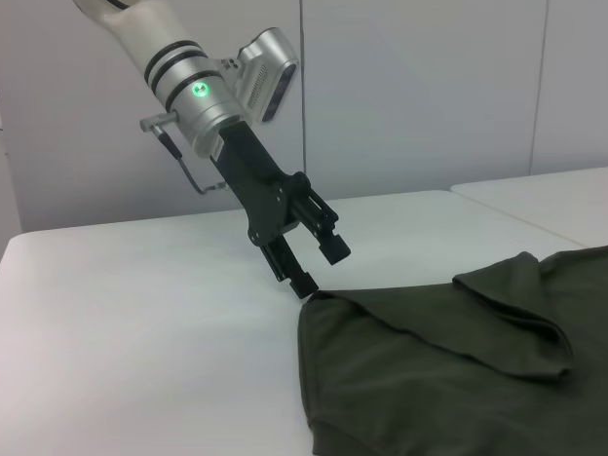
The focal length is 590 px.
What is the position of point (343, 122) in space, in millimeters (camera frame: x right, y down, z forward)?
(59, -158, 881)

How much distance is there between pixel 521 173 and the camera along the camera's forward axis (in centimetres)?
99.3

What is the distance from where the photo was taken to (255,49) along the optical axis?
1.641 ft

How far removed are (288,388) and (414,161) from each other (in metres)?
0.608

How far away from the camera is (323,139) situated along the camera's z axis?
0.881 m

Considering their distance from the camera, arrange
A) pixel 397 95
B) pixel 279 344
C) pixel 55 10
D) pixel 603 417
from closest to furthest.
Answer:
pixel 603 417, pixel 279 344, pixel 55 10, pixel 397 95

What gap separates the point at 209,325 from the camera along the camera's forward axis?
1.578ft

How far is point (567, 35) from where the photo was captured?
3.051 ft

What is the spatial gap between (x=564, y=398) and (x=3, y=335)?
415 millimetres

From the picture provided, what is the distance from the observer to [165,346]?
0.451 meters

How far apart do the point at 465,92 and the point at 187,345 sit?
64.8 centimetres

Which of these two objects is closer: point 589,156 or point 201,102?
point 201,102

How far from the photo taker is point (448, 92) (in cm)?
90.9

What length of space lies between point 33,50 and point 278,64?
16.05 inches

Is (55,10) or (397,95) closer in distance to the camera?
(55,10)

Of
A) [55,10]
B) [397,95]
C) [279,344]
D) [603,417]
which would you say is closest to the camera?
[603,417]

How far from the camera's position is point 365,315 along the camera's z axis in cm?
47.8

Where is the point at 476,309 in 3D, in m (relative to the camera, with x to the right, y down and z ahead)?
(0.141, 0.066, 0.480)

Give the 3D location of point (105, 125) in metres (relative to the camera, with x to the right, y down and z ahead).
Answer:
(-0.263, -0.137, 0.794)

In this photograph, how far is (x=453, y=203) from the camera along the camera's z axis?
81.1 centimetres

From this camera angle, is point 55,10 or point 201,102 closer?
point 201,102

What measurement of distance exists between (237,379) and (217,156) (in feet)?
0.589

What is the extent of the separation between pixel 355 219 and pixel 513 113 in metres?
0.379
